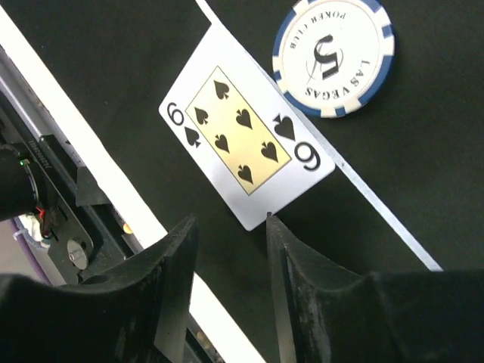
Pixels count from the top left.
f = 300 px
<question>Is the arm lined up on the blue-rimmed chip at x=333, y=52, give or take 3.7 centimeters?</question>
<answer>nope</answer>
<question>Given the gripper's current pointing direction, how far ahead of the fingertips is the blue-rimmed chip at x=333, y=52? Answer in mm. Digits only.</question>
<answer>12</answer>
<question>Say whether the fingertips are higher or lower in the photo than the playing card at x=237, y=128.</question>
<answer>lower</answer>
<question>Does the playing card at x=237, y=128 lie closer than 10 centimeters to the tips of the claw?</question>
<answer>yep</answer>
